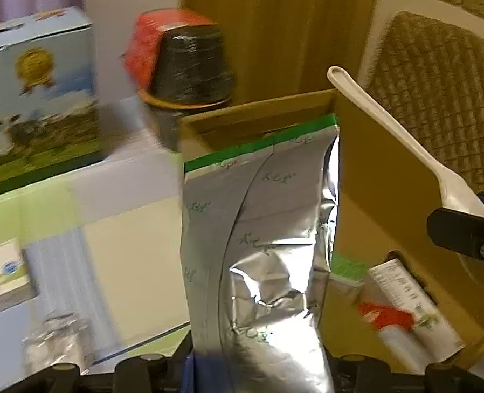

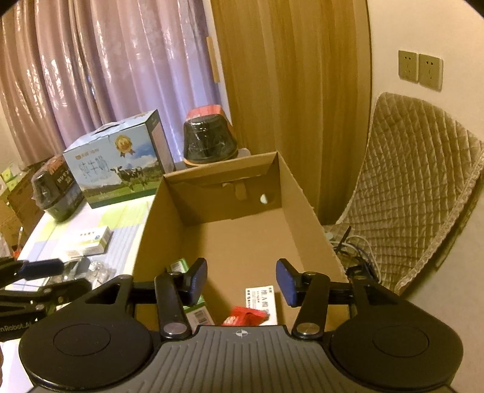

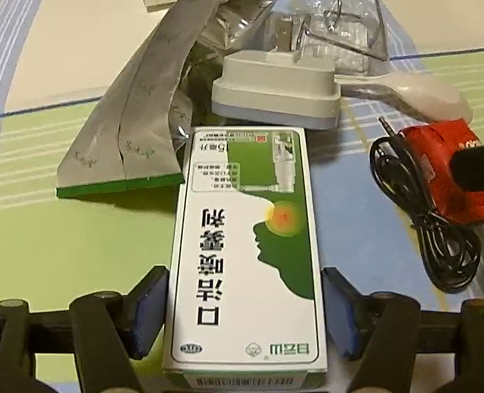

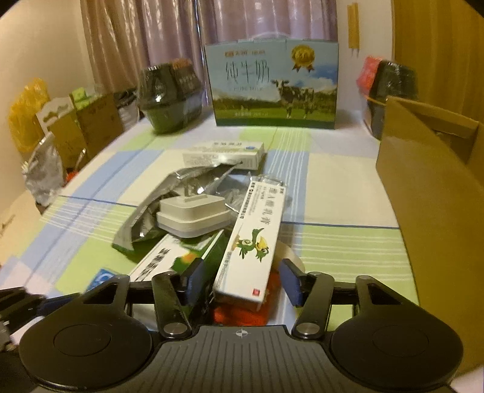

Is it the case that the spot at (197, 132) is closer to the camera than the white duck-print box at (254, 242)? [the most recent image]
No
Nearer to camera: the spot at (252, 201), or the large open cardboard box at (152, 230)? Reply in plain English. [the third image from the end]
The large open cardboard box at (152, 230), I think.
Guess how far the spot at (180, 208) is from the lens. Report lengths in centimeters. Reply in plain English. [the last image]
Maybe 20.9 centimetres.
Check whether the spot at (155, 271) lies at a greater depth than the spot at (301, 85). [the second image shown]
No
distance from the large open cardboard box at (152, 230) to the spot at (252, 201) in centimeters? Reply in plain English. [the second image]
roughly 20.2 centimetres
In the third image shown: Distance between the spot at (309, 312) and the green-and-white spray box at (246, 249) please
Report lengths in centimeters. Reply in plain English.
Around 3.2 centimetres.
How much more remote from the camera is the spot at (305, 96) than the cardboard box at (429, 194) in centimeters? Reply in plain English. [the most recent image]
About 24.9 centimetres further away.
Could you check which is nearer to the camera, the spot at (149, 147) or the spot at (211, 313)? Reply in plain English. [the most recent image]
Closer: the spot at (211, 313)
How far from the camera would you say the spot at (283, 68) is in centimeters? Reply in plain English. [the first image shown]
It's about 84.4 centimetres away.
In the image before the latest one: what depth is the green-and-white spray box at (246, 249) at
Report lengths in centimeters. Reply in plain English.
It's about 15.3 centimetres away.
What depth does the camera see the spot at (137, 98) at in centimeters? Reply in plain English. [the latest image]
43.9 centimetres from the camera.
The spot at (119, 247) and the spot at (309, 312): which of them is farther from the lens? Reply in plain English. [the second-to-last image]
Farther: the spot at (119, 247)
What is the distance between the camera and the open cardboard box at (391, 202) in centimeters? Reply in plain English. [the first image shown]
I'd say 45.6 centimetres.
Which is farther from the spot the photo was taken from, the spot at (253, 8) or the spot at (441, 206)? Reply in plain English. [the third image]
The spot at (253, 8), by depth.
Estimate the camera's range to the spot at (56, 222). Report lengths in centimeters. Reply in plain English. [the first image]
44.4 centimetres or so.
